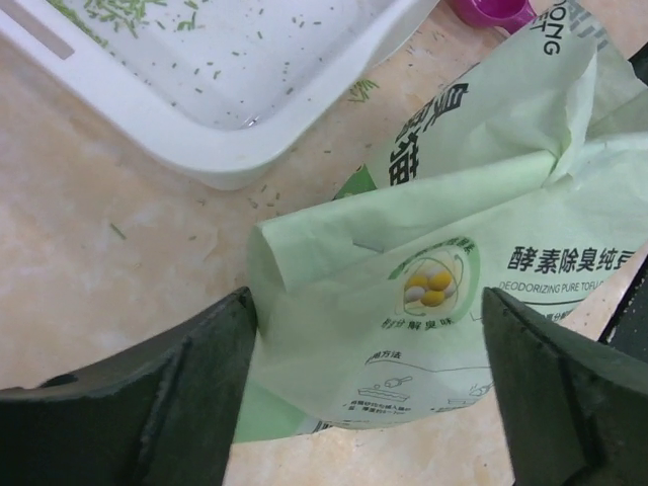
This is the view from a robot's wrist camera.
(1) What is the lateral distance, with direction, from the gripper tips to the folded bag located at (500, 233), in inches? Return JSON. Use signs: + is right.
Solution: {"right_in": 1.9}
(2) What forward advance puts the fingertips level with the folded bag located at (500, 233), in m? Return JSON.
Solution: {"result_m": 0.024}
